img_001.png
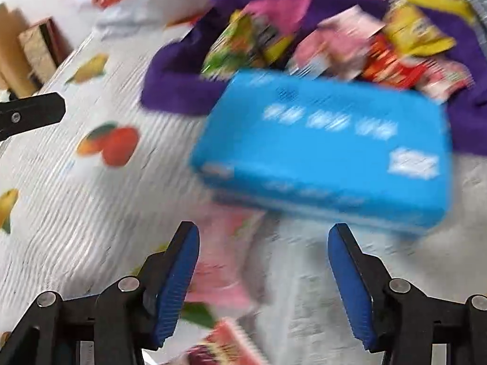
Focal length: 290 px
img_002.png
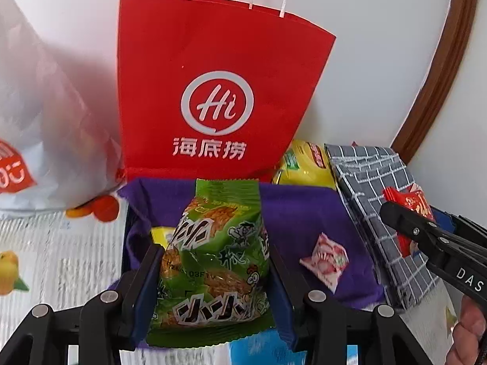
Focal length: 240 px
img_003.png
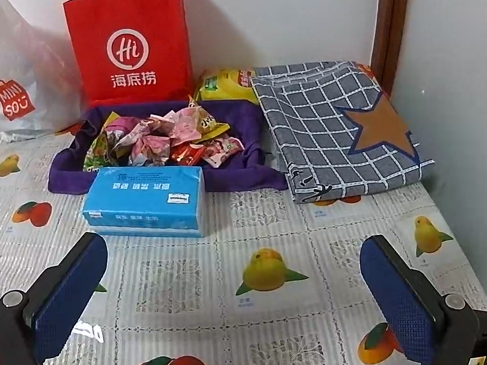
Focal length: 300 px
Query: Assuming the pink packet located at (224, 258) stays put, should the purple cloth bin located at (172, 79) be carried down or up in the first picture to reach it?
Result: Down
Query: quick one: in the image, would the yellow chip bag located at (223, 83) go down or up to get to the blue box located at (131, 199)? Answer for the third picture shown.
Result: Down
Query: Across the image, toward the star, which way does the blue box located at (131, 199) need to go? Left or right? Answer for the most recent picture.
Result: Right
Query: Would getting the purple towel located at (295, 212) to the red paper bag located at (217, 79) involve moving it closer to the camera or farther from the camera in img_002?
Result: Closer
